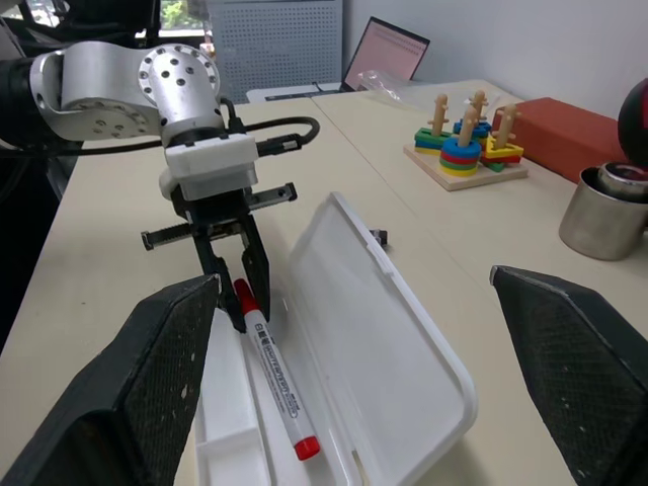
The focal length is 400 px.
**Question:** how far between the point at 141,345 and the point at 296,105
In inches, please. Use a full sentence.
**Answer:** The Euclidean distance from the point at 141,345 to the point at 296,105 measures 29.6 inches.

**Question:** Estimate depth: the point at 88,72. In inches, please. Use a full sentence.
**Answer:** From the viewpoint of this photo, the point at 88,72 is 10.5 inches away.

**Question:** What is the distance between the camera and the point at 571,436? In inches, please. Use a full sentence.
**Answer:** In this image, the depth of the point at 571,436 is roughly 2.8 inches.

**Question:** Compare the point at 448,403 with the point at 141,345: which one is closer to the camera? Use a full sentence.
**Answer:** Comparing the point at 448,403 and the point at 141,345, the smaller distance from the camera belongs to the point at 141,345.

